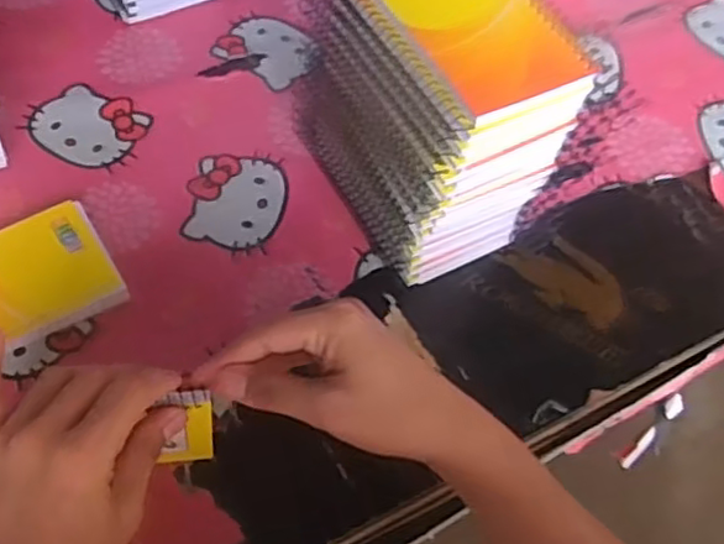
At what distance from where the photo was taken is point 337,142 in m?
0.54

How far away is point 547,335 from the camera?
544mm

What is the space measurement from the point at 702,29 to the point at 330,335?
0.53 m

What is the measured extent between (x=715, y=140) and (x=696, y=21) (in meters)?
0.13

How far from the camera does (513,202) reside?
0.51 metres

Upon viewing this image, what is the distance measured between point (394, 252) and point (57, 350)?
0.23m

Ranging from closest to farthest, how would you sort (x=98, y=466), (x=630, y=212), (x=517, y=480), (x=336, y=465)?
(x=98, y=466)
(x=517, y=480)
(x=336, y=465)
(x=630, y=212)

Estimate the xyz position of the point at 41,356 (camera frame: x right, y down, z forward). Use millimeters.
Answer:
(-207, 55, 467)

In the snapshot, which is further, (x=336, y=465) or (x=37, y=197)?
(x=37, y=197)

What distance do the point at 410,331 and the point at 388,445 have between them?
0.15m

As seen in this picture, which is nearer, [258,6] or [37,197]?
[37,197]

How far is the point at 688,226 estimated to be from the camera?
24.22 inches

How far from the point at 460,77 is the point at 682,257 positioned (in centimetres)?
27.2

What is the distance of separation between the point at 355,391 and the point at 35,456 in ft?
0.49

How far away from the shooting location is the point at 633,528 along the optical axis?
1.48 m

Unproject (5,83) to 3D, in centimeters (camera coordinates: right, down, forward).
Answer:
(-28.3, -14.9, 57.5)

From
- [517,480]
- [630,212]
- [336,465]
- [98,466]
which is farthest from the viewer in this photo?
[630,212]

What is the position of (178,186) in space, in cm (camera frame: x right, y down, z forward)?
(-13.7, -6.2, 55.3)

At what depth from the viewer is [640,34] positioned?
27.82 inches

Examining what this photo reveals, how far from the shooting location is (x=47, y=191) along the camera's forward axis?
530 mm

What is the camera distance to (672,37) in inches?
28.00

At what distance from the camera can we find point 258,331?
0.40 meters

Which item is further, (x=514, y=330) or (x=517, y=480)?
(x=514, y=330)
